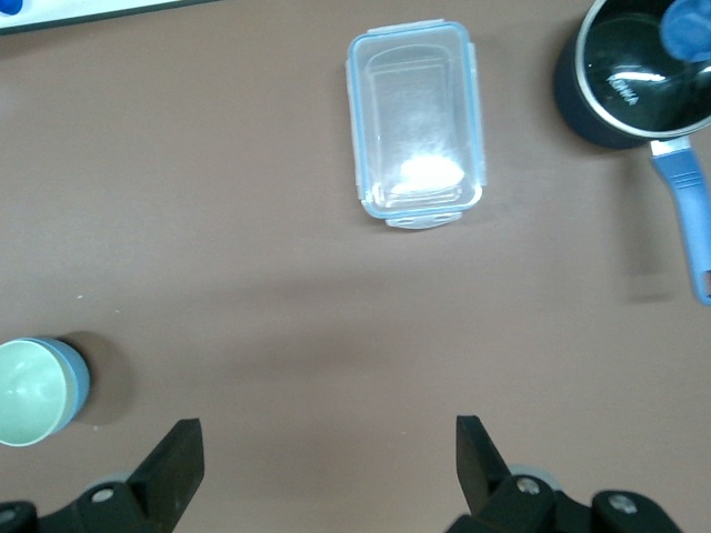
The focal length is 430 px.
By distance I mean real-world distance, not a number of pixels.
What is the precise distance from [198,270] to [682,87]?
1.969 feet

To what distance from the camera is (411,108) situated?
0.51m

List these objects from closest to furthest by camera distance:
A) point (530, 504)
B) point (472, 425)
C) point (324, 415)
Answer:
1. point (530, 504)
2. point (472, 425)
3. point (324, 415)

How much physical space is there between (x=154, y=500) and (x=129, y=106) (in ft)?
1.94

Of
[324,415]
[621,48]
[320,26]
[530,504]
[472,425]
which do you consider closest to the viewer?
[530,504]

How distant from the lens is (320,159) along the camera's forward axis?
549 mm

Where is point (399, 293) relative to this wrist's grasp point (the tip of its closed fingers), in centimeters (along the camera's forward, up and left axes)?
(39.2, 2.7, -6.4)

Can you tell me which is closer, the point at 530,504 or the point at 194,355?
the point at 530,504

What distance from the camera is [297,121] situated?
1.797 ft

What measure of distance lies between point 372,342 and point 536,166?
0.987 feet

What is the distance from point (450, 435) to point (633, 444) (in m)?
0.23

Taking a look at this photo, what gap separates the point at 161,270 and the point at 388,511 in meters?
0.45

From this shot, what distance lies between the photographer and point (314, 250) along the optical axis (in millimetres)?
562

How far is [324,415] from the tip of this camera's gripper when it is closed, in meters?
0.44

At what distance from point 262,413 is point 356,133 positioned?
38.9 centimetres

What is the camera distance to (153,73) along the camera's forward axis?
562 mm

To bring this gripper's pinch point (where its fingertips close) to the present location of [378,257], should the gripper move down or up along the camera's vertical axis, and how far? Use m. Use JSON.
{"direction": "up", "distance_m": 0.074}

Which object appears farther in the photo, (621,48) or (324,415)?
(324,415)

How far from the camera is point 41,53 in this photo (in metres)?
0.58

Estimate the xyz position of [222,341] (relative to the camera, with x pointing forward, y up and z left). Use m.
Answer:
(0.586, -0.100, 0.185)

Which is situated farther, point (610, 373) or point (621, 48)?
point (610, 373)

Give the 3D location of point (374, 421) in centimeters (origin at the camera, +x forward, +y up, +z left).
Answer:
(57.4, -20.5, -2.2)

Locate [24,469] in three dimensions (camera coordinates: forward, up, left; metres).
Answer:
(0.640, -0.302, 0.500)

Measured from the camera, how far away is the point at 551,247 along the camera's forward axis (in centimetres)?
52.9

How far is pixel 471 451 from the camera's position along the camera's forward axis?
0.412ft

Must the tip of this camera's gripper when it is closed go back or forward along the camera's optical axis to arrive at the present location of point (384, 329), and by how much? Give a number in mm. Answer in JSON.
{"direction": "forward", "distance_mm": 398}

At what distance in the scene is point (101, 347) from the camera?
0.61 meters
